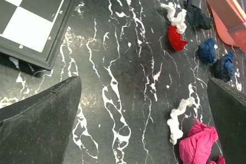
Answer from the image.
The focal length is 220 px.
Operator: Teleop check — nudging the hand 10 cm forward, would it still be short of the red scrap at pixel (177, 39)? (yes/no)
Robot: yes
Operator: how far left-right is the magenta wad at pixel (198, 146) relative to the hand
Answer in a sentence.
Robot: The lateral move that lines the hand up with the magenta wad at pixel (198, 146) is 7.3 cm right.
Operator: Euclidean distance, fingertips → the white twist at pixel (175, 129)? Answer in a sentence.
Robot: Distance from the claw tips to the white twist at pixel (175, 129) is estimated at 19.3 cm.
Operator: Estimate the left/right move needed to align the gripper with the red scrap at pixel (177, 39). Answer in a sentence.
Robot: For the fingers to line up with the red scrap at pixel (177, 39), the hand should shift 5.3 cm right.
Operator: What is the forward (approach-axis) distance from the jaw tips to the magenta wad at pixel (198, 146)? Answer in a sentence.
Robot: Along the gripper's pointing direction, the magenta wad at pixel (198, 146) lies ahead of the fingertips by 1.5 cm.
